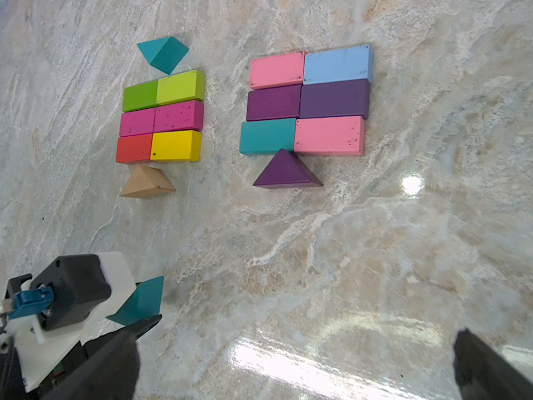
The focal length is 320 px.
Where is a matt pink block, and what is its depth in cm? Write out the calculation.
Position in the image: (329, 135)
Endpoints: (295, 135), (364, 135)
Span in pixels = 364 - 295 = 69 px
Actual span: about 6.3 cm
Distance = focal length * actual span / span in pixels = 320 * 6.3 / 69 = 29.2 cm
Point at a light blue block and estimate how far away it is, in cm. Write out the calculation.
Position in the image: (338, 64)
Endpoints: (304, 65), (371, 63)
Span in pixels = sqrt((371 - 304)^2 + (65 - 63)^2) = 67 px
Actual span: about 6.3 cm
Distance = focal length * actual span / span in pixels = 320 * 6.3 / 67 = 30.1 cm
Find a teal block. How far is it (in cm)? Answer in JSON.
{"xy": [268, 135], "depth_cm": 30.9}
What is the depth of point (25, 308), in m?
0.189
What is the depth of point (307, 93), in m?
0.298
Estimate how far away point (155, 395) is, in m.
0.334
